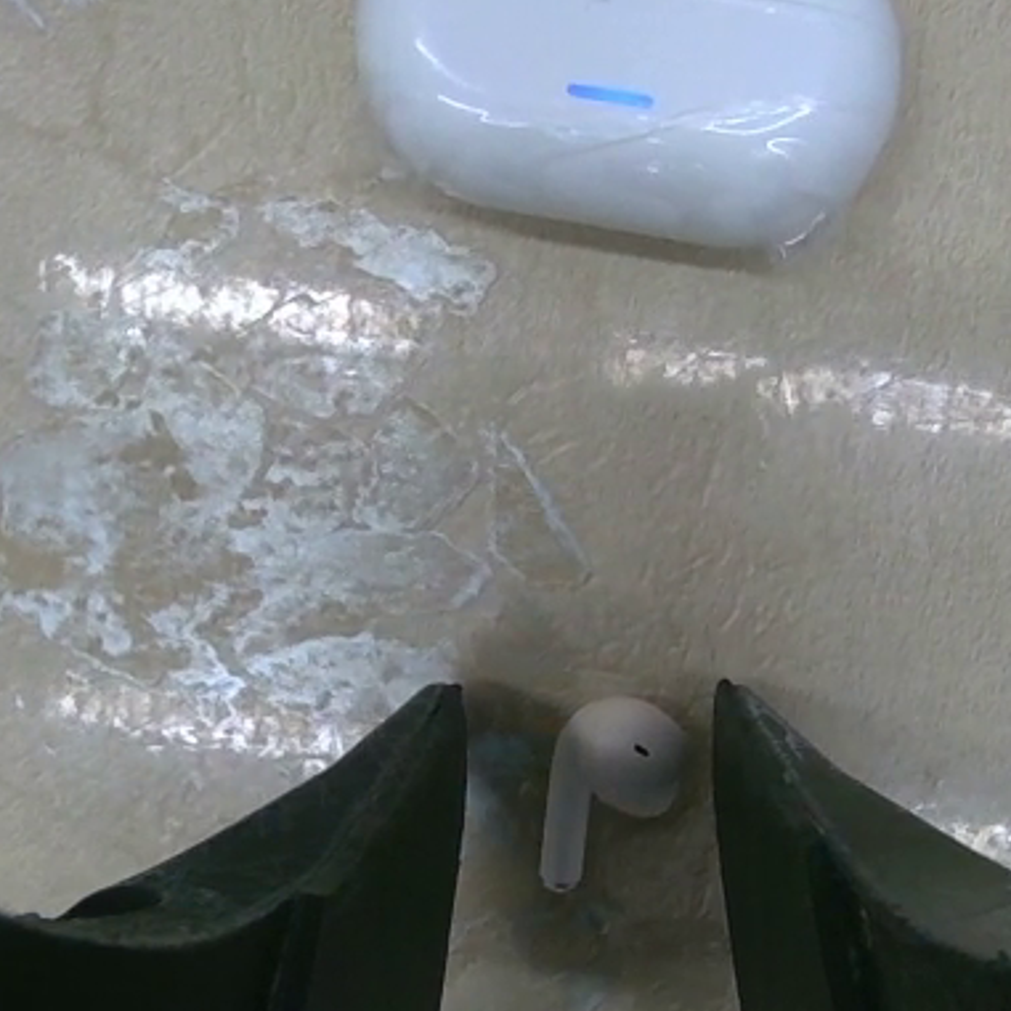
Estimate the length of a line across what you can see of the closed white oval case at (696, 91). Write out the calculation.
Real size ≈ 6.5 cm
Endpoints: (364, 91), (900, 91)
Apparent size = 900 - 364 = 536 px
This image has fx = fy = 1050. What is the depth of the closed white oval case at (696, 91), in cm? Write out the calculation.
Distance = focal length × real size / apparent size = 1050 × 6.5 / 536 = 12.7 cm
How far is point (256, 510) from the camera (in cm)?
15.3
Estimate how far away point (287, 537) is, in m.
0.15
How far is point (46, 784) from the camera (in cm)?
16.0
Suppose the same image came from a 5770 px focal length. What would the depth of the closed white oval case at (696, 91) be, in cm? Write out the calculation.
Distance = focal length × real size / apparent size = 5770 × 6.5 / 536 = 70.0 cm
